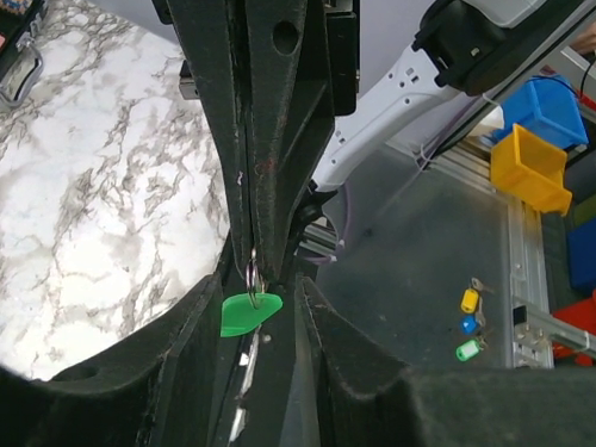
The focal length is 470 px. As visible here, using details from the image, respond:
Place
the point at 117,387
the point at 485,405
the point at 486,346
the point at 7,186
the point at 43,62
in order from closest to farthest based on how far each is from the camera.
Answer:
the point at 485,405 → the point at 117,387 → the point at 7,186 → the point at 43,62 → the point at 486,346

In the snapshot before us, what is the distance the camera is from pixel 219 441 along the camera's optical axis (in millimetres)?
541

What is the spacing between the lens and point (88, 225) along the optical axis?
23.27 inches

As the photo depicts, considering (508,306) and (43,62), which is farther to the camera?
(508,306)

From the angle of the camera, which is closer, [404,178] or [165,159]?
[165,159]

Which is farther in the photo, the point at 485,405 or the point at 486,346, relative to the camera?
the point at 486,346

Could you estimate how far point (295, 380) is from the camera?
2.017 feet

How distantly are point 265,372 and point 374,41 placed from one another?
21.48 inches

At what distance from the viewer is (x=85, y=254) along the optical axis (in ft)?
1.882

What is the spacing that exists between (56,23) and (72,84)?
12.3 cm

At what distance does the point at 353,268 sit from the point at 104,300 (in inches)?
14.62

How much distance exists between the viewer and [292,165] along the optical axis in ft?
0.601

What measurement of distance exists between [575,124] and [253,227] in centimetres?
105.6

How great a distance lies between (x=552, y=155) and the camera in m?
1.004

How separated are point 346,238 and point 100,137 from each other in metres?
0.403

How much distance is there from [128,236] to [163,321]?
54.2cm

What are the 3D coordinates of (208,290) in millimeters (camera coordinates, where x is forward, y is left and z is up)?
(128, 25, -18)

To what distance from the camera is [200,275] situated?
626 millimetres

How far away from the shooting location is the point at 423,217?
85.8cm

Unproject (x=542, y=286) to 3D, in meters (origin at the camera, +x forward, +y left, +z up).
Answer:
(0.907, -0.468, -0.121)

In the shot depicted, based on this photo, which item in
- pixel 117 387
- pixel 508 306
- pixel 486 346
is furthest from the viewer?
pixel 508 306

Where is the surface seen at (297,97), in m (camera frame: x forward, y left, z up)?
(0.177, 0.000, 0.048)

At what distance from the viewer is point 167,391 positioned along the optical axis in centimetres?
7.6
